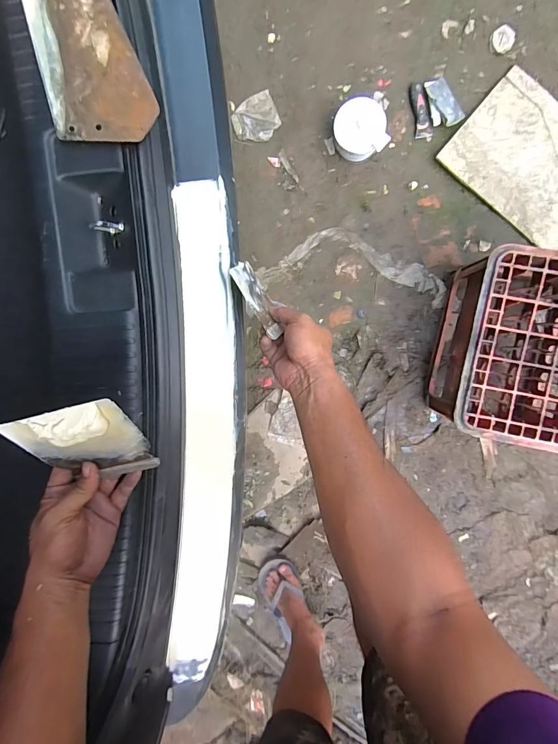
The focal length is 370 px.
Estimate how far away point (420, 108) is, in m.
0.941
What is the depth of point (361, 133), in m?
0.905
